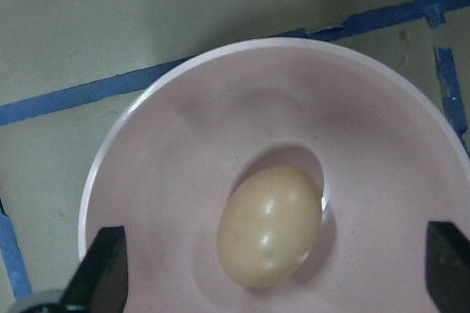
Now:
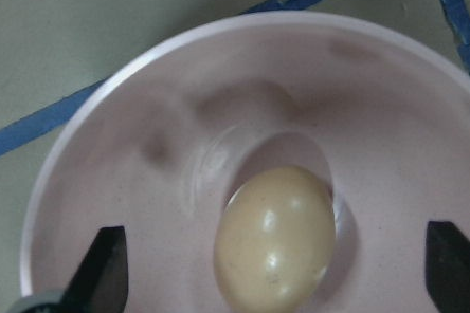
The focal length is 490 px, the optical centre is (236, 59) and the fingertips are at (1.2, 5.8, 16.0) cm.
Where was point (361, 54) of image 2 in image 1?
[367, 86]
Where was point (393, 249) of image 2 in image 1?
[361, 249]
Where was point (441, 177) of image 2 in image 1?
[410, 196]
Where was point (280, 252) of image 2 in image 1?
[276, 233]
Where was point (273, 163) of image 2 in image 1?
[279, 162]
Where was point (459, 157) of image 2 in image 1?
[428, 182]
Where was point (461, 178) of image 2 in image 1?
[425, 199]
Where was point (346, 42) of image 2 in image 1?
[357, 74]
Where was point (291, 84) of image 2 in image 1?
[304, 100]
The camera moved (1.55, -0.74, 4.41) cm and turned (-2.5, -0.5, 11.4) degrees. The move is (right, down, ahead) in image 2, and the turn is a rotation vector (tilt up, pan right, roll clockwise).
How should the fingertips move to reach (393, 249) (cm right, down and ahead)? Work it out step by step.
Same point in image 1: (361, 249)
Lens distortion: small
Corrected for the turn = (361, 249) rotated by (2.5, 0.5, -11.4) degrees = (396, 197)
Shift in y = 197 - 249 = -52 px
Pixels from centre = 197 - 59 = 138 px
Depth = (focal length · move down - pixels from centre · move ahead) / shift = (490 · (-0.74) - 138 · 4.41) / (-52) = (-362.6 - 608.58) / (-52) = -971.18 / (-52) = 18.7 cm
Right of the camera = (x - centre x) · depth / focal length = (393 - 236) · 18.7 / 490 = 6.0 cm
Down from the camera = (y - centre y) · depth / focal length = (249 - 59) · 18.7 / 490 = 7.3 cm
From the fingertips = (right, down, depth) - fingertips = (6.0, 7.3, 18.7) - (1.2, 5.8, 16.0) = (4.8, 1.5, 2.7) cm
Between the fingers? no
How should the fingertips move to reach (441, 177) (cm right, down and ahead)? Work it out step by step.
Same point in image 1: (410, 196)
Lens distortion: small
Corrected for the turn = (410, 196) rotated by (2.5, 0.5, -11.4) degrees = (435, 137)
Shift in y = 137 - 177 = -40 px
Pixels from centre = 137 - 59 = 78 px
Depth = (focal length · move down - pixels from centre · move ahead) / shift = (490 · (-0.74) - 78 · 4.41) / (-40) = (-362.6 - 343.98) / (-40) = -706.58 / (-40) = 17.7 cm
Right of the camera = (x - centre x) · depth / focal length = (441 - 236) · 17.7 / 490 = 7.4 cm
Down from the camera = (y - centre y) · depth / focal length = (177 - 59) · 17.7 / 490 = 4.3 cm
From the fingertips = (right, down, depth) - fingertips = (7.4, 4.3, 17.7) - (1.2, 5.8, 16.0) = (6.2, -1.5, 1.7) cm
Between the fingers? no
